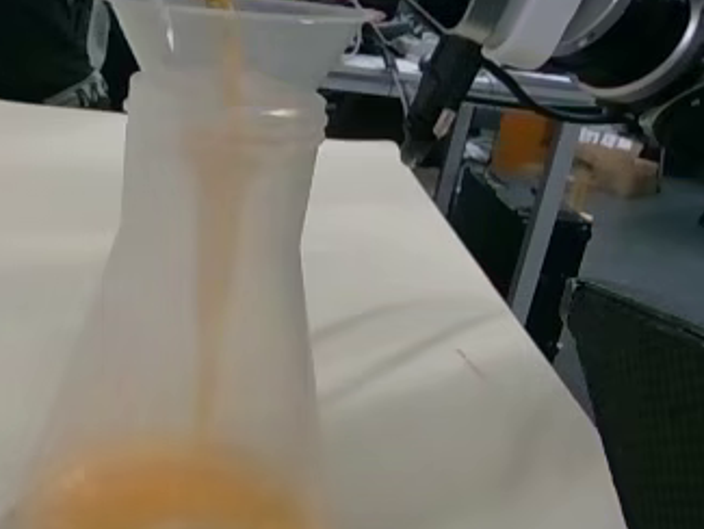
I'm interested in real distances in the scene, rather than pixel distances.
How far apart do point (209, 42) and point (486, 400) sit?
0.840 ft

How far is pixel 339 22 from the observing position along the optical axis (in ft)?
0.551

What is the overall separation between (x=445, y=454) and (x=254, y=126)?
197 mm

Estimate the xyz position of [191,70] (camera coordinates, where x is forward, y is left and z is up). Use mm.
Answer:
(162, 31, 38)

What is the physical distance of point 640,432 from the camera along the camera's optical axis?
9.0 cm

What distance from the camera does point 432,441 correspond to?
33.7 cm

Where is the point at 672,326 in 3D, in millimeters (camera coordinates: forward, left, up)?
(83, -29, -6)

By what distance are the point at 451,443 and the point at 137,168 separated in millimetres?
205

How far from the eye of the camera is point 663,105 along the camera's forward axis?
0.379 metres

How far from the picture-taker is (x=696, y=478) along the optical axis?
81mm

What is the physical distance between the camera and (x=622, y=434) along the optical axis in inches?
3.75

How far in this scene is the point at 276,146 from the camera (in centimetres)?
17.3

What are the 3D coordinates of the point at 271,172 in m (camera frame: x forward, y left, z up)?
(0.176, 0.017, 0.019)

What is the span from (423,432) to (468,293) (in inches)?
6.28

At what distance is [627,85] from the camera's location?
366 mm

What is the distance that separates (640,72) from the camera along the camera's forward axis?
1.181 feet
